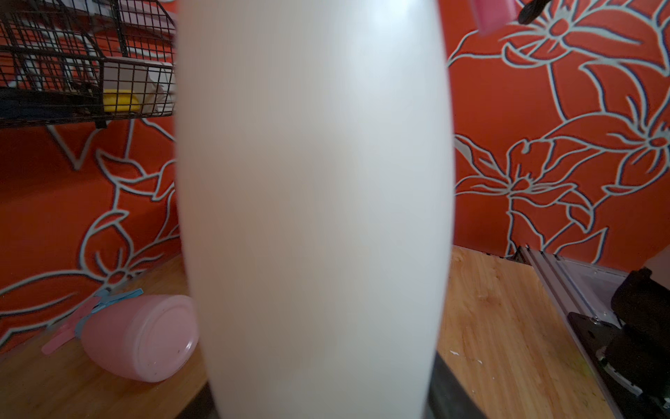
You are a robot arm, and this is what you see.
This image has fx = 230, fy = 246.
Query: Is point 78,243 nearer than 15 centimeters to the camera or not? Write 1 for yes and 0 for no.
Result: 0
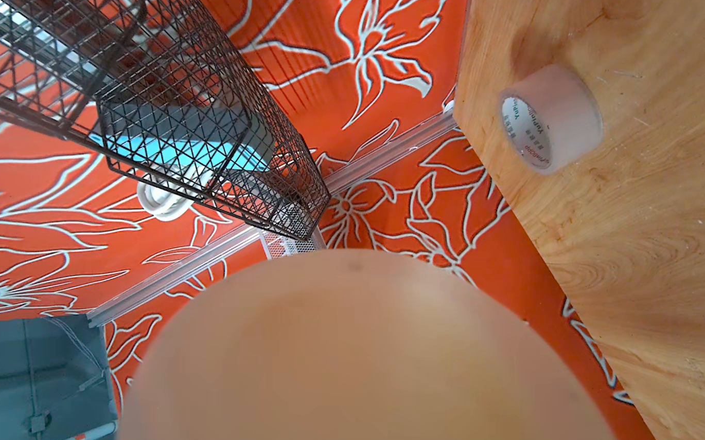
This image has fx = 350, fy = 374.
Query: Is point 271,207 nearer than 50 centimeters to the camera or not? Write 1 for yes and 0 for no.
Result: 1
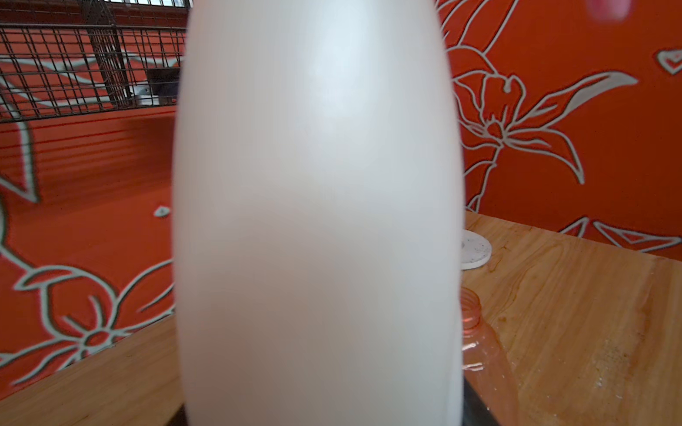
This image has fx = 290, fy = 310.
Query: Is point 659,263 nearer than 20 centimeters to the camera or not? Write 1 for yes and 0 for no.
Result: 0
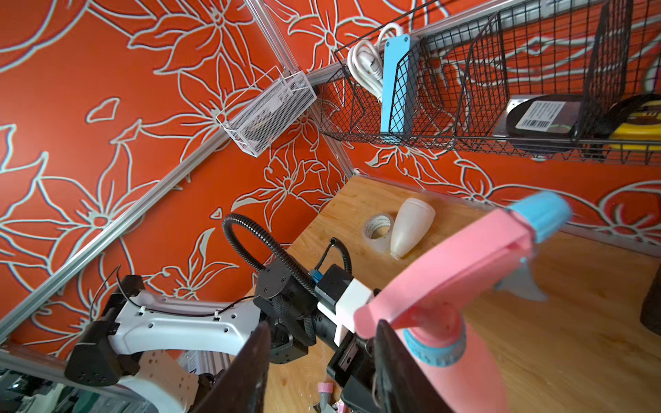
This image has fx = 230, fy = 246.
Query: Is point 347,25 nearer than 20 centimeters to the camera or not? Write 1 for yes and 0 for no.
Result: 0
